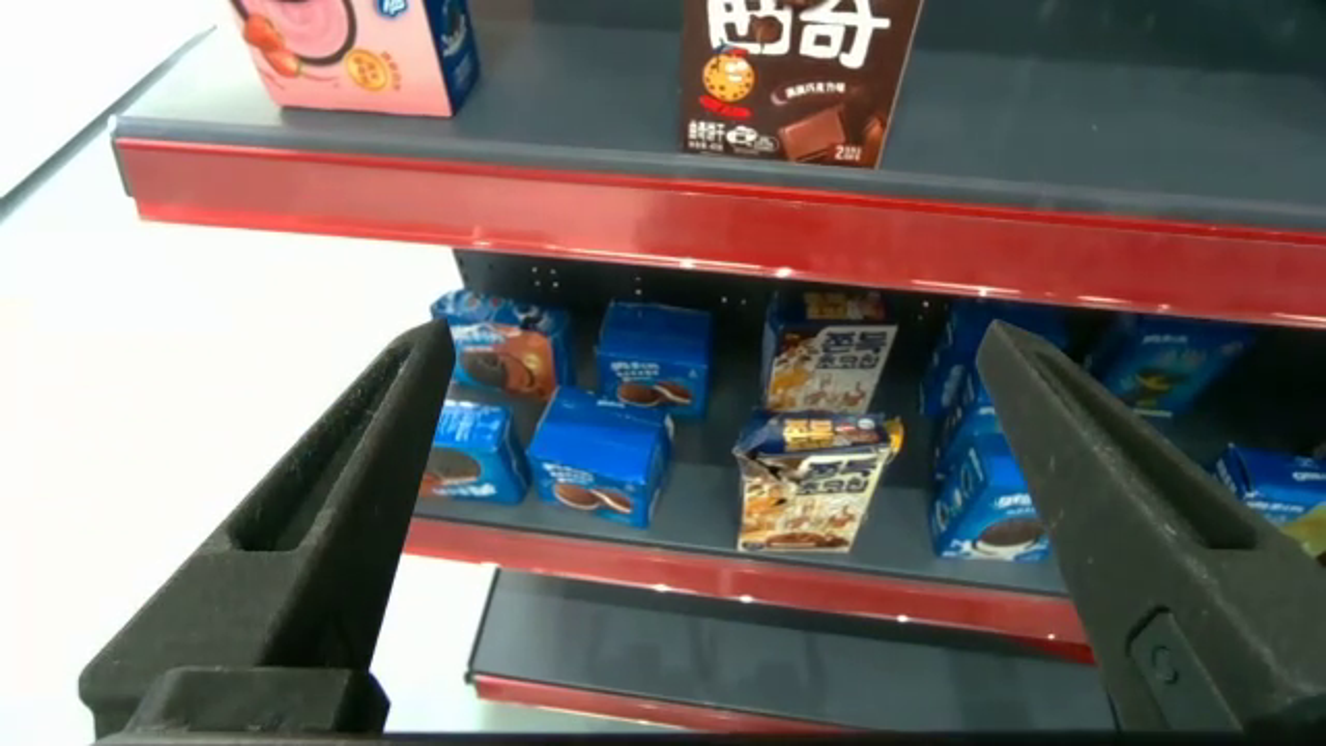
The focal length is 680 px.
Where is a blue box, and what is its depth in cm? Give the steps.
Position in the image: (655, 338)
Opposite edges: (597, 352), (710, 365)
Size in the image = sqrt((710 - 597)^2 + (365 - 352)^2) = 114 px
Physical size ≈ 11.0 cm
Distance = focal length * physical size / size in the image = 680 * 11.0 / 114 = 65.6 cm
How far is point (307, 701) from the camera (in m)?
0.065
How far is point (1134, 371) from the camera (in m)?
0.633
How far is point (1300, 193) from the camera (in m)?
0.289
